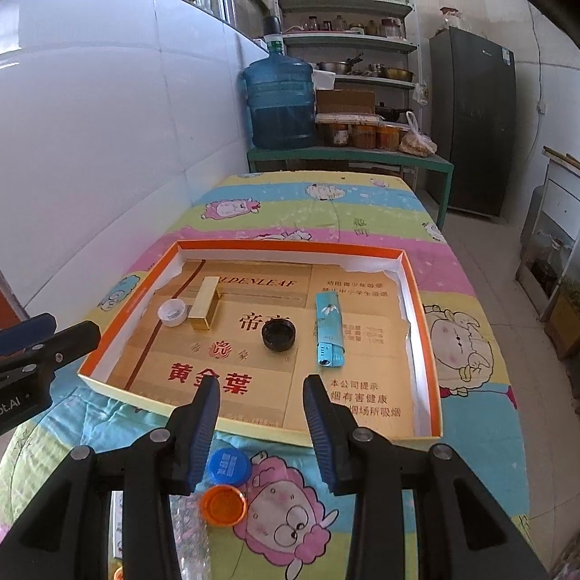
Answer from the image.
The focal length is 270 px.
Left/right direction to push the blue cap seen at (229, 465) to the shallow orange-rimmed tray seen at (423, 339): right.
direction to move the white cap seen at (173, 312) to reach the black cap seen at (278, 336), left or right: right
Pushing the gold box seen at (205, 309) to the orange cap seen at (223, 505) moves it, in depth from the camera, closer
